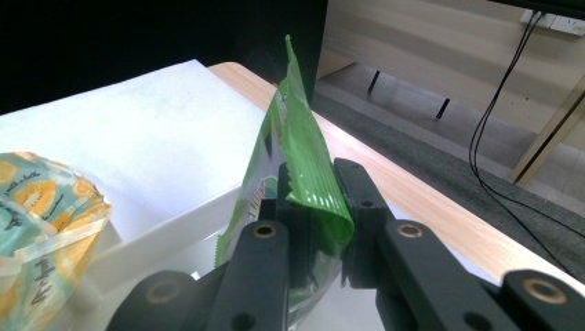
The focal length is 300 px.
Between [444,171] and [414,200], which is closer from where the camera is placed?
[414,200]

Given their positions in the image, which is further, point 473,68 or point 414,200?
point 473,68

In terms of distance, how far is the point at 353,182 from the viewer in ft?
0.299

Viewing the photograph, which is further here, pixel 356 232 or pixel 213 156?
pixel 213 156

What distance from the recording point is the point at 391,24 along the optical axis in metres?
1.319

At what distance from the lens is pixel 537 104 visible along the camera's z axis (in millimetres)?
1043

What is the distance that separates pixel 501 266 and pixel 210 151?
0.310 meters

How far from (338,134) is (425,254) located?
0.346 m

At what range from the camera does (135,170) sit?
31.7cm

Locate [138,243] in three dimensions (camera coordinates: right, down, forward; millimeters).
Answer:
(-110, 56, 215)

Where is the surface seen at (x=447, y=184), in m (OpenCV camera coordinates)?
(0.659, 0.077, 1.256)

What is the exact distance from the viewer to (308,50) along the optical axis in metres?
1.263

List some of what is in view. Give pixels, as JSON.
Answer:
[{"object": "packet", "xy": [297, 159]}]

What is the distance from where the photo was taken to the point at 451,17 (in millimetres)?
1128

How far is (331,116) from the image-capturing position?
1.599m

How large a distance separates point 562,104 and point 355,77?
3.595ft

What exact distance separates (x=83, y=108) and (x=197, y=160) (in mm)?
206

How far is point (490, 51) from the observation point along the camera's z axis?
108.6 centimetres
